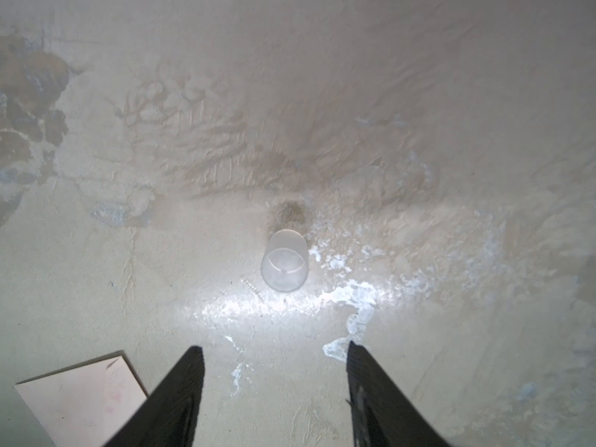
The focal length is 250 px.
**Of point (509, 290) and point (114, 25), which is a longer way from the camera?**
point (509, 290)

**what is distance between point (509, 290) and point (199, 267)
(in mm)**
184

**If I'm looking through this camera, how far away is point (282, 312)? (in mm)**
164

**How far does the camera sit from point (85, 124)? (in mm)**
135

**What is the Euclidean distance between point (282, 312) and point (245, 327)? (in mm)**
28

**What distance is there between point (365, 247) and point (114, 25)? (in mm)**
177

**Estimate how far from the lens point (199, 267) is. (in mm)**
157

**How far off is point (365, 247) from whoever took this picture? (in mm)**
151

